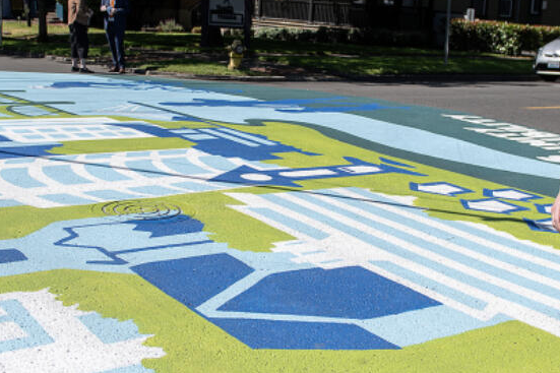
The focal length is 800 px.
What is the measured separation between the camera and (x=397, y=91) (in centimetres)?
1671

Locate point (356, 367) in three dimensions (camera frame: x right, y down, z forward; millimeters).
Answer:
(362, 867, 3912)

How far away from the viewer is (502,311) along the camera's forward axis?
15.5 ft

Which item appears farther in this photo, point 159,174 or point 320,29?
point 320,29

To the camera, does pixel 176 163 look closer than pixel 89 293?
No

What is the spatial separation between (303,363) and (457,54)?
27.8 meters

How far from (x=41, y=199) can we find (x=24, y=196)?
165 mm

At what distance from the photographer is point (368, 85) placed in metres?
18.1

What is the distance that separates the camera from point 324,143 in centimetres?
979

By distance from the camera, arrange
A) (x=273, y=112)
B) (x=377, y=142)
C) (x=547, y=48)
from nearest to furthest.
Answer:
(x=377, y=142) < (x=273, y=112) < (x=547, y=48)

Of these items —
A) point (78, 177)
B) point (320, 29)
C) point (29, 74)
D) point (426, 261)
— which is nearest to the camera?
point (426, 261)

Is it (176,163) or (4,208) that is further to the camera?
(176,163)

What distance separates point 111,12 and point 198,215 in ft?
39.2

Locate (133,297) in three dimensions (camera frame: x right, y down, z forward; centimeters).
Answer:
(-83, 63, 454)

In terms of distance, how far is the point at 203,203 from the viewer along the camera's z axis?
6.59m

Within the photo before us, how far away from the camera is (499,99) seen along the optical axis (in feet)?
53.4

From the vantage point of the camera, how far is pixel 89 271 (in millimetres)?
4880

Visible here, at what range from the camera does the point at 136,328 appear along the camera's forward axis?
413 cm

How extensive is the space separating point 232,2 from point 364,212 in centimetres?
1755

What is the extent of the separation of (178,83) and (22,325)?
12284 mm

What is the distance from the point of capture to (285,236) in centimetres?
586

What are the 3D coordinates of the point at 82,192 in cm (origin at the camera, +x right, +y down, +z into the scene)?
(-167, 5, 671)

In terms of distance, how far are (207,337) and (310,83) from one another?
14.2 meters
